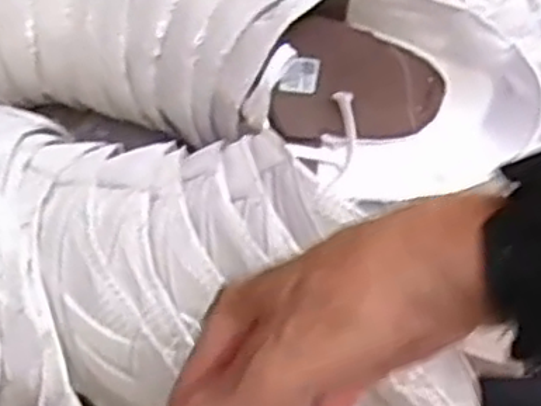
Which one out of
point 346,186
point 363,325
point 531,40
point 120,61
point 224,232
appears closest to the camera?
point 363,325

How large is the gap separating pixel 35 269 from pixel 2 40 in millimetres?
179

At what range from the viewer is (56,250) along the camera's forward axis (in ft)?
1.571

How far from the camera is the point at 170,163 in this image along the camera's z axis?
1.682 ft

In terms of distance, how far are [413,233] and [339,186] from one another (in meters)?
0.376

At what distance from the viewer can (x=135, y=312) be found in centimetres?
46.5

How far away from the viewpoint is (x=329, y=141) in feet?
2.085

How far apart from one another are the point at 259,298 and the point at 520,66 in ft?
1.246

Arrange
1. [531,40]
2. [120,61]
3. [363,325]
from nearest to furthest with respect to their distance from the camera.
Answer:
[363,325] < [120,61] < [531,40]

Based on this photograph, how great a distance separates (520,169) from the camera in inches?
9.61

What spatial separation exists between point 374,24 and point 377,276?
0.375m

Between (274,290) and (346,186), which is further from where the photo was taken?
(346,186)

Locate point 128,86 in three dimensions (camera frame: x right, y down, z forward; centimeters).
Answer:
(-9.7, -8.0, 58.5)

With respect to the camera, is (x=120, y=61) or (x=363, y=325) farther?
(x=120, y=61)

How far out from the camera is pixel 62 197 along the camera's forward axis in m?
0.495

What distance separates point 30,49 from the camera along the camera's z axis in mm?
578

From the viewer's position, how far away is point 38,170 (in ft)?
1.668

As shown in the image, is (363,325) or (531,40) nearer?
(363,325)

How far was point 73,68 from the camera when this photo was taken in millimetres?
587

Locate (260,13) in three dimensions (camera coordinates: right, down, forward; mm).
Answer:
(-6, -122, 547)

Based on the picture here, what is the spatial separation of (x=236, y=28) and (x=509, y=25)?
0.274 meters

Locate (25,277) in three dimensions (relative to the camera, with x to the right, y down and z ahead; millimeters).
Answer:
(-134, 41, 476)
